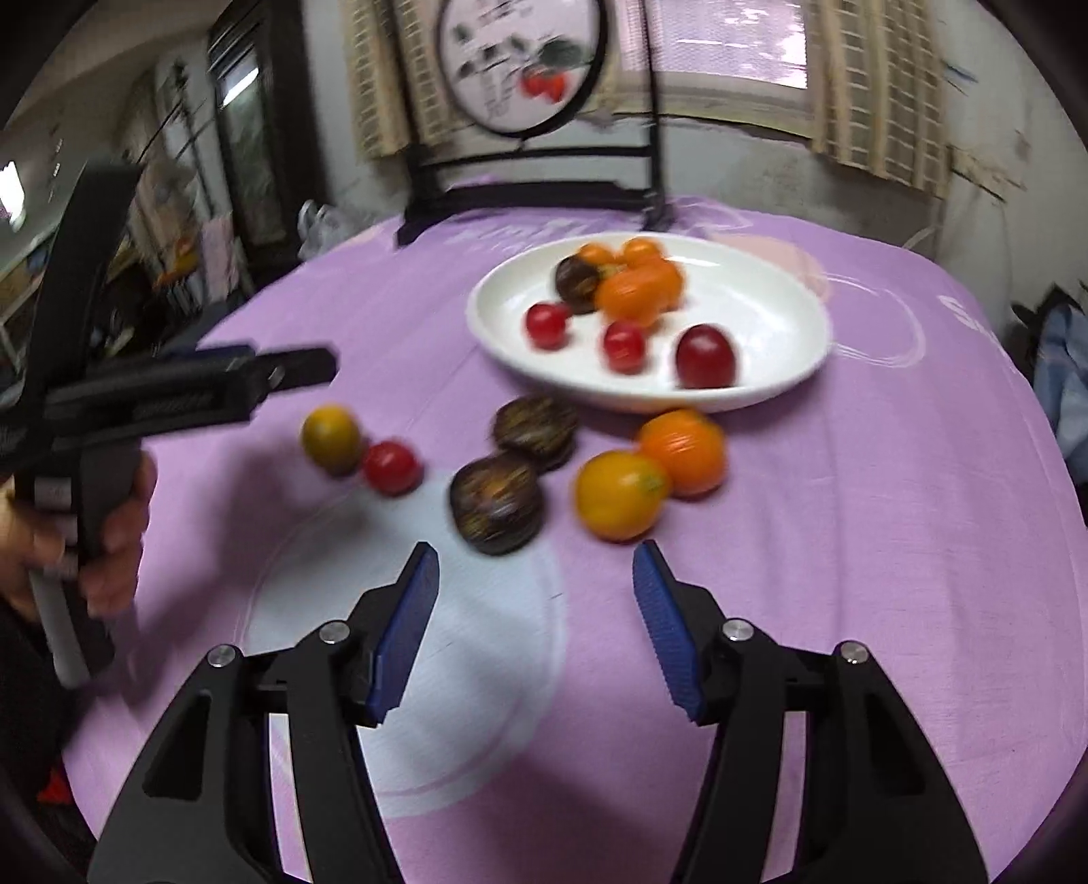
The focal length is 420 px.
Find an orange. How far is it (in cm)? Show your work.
Position in the image: (683, 443)
Edges: (661, 414), (716, 488)
Size in pixels = sqrt((716 - 661)**2 + (488 - 414)**2) = 92 px
Physical size ~ 4.2 cm
Depth = focal length * physical size / size in pixels = 420 * 4.2 / 92 = 19.2 cm
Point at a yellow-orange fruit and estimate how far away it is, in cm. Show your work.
Position in the image: (620, 495)
Edges: (597, 538), (640, 450)
Size in pixels = sqrt((640 - 597)**2 + (538 - 450)**2) = 98 px
Physical size ~ 4.0 cm
Depth = focal length * physical size / size in pixels = 420 * 4.0 / 98 = 17.1 cm
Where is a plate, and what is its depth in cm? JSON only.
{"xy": [768, 293], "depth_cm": 28.4}
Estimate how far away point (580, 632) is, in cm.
15.1
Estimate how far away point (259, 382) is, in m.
0.125
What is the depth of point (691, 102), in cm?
71.6
